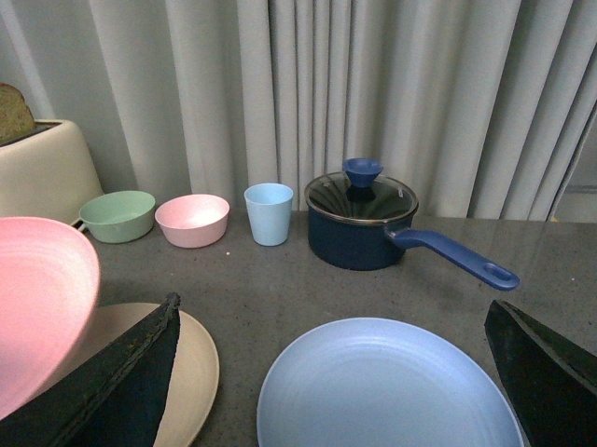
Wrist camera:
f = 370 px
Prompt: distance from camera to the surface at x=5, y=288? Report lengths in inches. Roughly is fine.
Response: The z-distance from the camera to the surface at x=5, y=288 is 13 in.

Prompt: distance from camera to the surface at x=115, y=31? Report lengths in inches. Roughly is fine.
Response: The z-distance from the camera to the surface at x=115, y=31 is 22 in.

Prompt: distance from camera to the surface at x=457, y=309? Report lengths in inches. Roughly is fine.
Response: The z-distance from the camera to the surface at x=457, y=309 is 19 in.

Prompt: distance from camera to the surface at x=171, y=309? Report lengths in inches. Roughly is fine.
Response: The z-distance from the camera to the surface at x=171, y=309 is 4 in.

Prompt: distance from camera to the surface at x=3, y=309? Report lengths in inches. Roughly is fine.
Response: The z-distance from the camera to the surface at x=3, y=309 is 13 in.

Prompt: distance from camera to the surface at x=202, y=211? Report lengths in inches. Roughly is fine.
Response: The z-distance from the camera to the surface at x=202, y=211 is 27 in.

